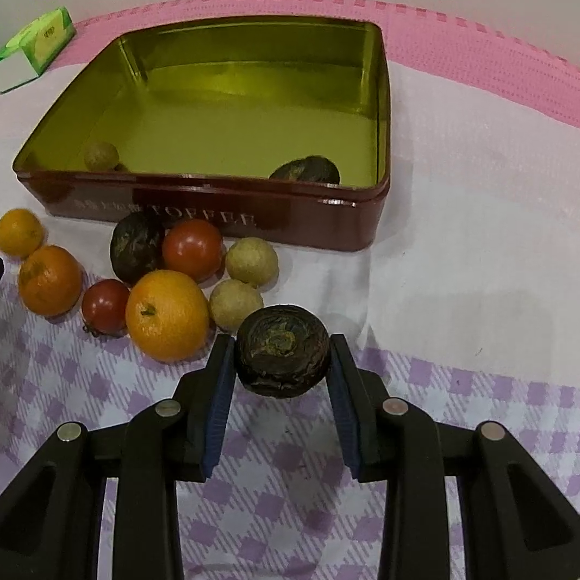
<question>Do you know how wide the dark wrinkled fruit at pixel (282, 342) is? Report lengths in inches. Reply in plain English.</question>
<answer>In reality, the dark wrinkled fruit at pixel (282, 342) is 1.2 inches wide.</answer>
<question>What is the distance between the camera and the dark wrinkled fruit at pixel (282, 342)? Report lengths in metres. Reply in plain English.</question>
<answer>The camera sees the dark wrinkled fruit at pixel (282, 342) at a depth of 0.108 metres.</answer>
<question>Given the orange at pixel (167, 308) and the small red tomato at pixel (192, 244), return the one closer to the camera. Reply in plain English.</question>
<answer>In the depth comparison of the orange at pixel (167, 308) and the small red tomato at pixel (192, 244), the closer one is the orange.</answer>
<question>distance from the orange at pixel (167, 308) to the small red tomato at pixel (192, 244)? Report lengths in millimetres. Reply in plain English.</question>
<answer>The actual distance between the orange at pixel (167, 308) and the small red tomato at pixel (192, 244) is close to 36 millimetres.</answer>
